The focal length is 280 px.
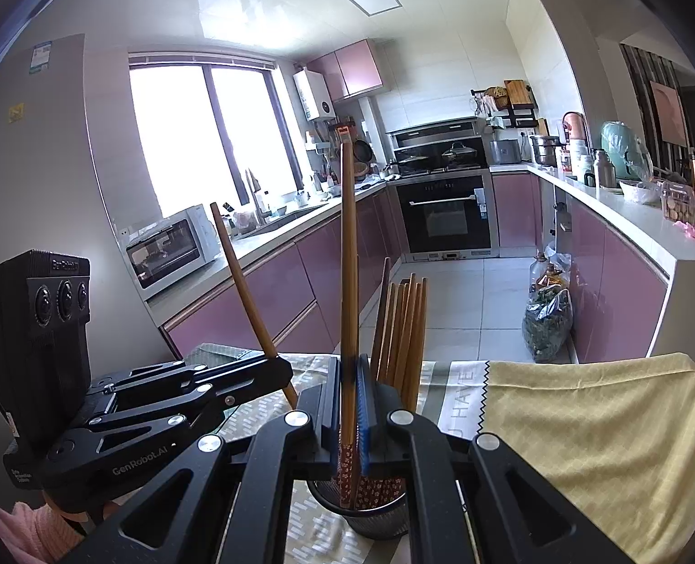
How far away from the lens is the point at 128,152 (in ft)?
3.124

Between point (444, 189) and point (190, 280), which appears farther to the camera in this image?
point (444, 189)

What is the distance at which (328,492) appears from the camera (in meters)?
0.159

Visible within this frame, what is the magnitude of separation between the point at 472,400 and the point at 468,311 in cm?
149.8

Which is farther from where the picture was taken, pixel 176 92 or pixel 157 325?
pixel 176 92

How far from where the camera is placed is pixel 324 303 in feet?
4.748

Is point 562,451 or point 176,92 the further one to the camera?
point 176,92

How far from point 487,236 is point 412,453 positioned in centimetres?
241.2

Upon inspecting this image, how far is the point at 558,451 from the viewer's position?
17.8cm

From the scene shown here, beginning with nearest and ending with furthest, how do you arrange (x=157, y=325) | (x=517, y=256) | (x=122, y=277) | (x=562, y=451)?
(x=562, y=451)
(x=122, y=277)
(x=157, y=325)
(x=517, y=256)

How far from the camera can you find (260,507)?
0.142 feet

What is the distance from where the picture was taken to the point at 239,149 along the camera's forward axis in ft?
5.919

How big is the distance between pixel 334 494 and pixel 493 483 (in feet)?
0.541

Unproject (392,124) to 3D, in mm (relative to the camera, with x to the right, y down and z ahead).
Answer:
(460, -1617, 2499)

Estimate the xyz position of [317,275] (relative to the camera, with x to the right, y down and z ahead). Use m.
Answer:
(-0.150, -0.032, 1.409)

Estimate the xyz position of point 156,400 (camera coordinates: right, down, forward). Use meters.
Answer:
(-0.110, 0.067, 0.122)

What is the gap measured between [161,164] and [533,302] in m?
2.102

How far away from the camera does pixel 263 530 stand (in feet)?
0.121

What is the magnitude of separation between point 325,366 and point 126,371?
11.85 inches

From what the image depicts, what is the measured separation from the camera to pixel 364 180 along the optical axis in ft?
7.807

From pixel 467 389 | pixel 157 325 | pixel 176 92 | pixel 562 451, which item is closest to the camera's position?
pixel 562 451

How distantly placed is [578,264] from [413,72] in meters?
2.354

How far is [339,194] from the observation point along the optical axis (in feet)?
6.830
